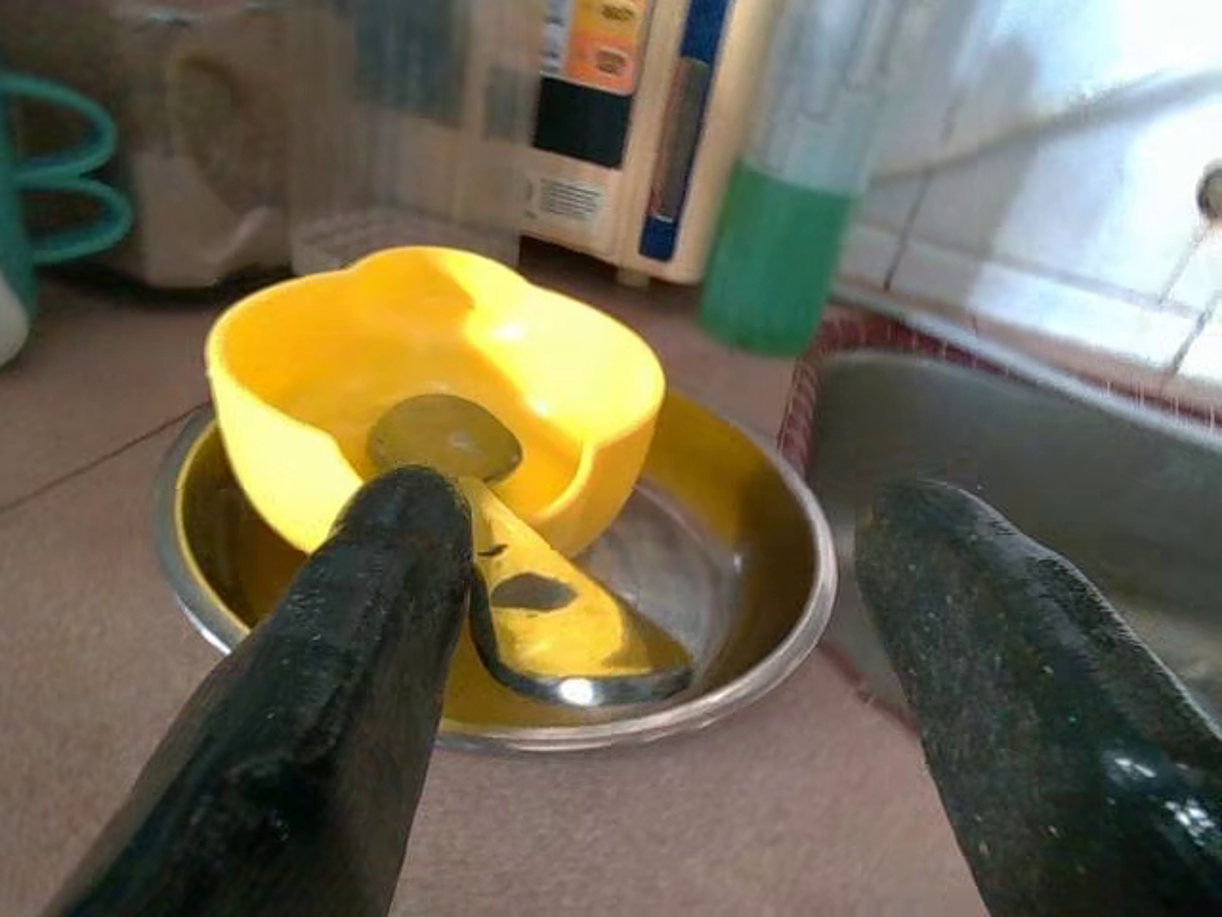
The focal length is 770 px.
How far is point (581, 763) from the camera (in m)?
0.16
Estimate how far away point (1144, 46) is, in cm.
42.3
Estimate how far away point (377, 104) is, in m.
0.27
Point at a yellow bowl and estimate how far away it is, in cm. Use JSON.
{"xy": [316, 352], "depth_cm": 20.8}
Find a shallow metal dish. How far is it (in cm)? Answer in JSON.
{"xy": [718, 553], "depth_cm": 22.7}
